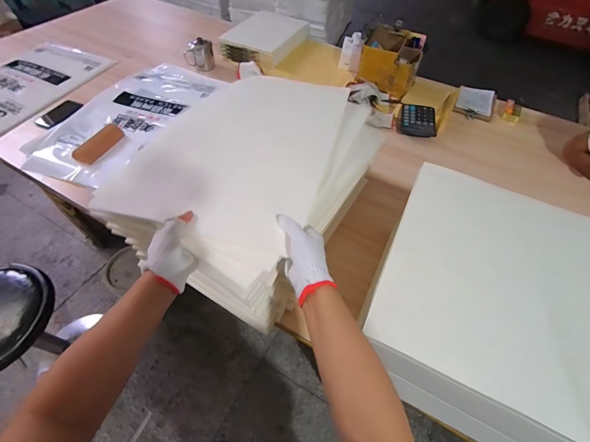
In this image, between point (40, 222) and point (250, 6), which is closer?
point (40, 222)

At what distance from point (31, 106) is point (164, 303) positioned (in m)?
1.076

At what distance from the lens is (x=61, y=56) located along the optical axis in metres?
1.181

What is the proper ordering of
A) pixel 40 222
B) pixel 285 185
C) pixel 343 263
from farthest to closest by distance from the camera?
pixel 40 222, pixel 343 263, pixel 285 185

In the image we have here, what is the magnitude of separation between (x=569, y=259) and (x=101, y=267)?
6.198ft

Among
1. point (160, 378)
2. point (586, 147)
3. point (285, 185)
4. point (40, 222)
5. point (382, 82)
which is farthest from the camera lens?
point (40, 222)

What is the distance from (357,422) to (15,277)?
44.35 inches

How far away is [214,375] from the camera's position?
1.275 m

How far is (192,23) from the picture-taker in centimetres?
156.8

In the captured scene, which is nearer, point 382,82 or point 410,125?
point 410,125

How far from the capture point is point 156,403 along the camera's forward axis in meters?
1.196

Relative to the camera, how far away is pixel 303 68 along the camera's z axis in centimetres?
119.8

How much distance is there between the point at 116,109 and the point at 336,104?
798 mm

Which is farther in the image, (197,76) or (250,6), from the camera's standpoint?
(250,6)

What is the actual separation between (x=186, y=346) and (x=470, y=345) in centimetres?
112.3

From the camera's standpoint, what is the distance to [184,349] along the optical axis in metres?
1.316

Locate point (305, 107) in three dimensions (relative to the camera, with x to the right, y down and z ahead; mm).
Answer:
(25, -269, 694)

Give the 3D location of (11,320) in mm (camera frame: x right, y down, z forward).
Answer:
(-827, 290, 856)

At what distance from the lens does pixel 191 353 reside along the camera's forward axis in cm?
130.9

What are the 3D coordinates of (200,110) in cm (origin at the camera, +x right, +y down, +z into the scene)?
(-22.1, -26.0, 68.9)

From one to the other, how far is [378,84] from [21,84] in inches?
51.38

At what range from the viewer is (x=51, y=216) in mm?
1711

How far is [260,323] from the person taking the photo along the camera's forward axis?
0.587 metres
